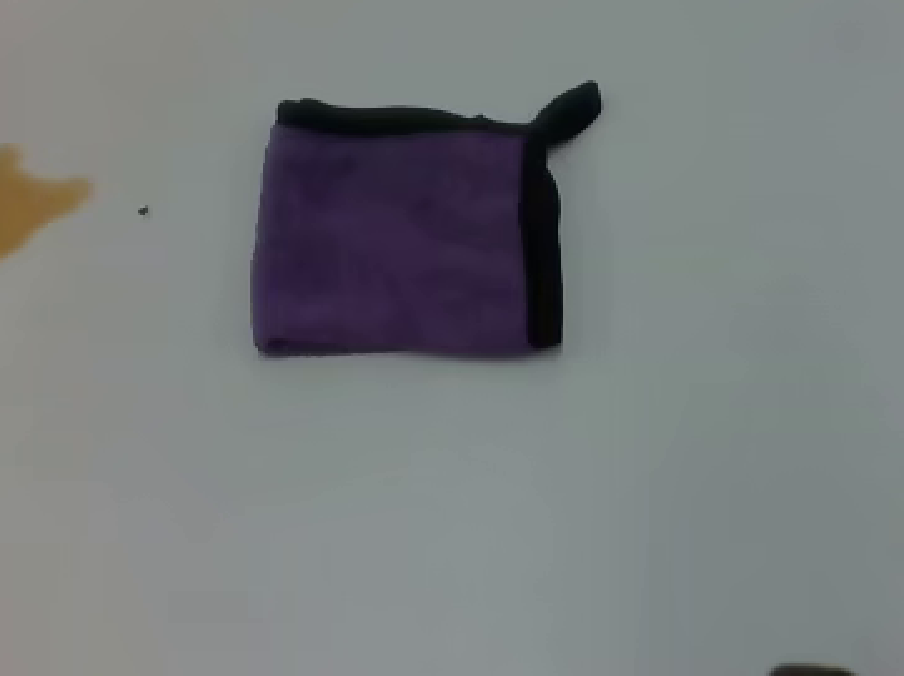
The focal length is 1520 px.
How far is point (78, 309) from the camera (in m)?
0.566
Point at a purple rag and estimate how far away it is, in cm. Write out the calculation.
Location: (404, 219)
Edge pixels: (259, 220), (557, 220)
Size in pixels = 557 - 259 = 298 px
True size: about 11.2 cm
Distance = focal length * true size / size in pixels = 1520 * 11.2 / 298 = 57.1 cm
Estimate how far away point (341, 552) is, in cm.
51.3
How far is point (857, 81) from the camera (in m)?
0.624
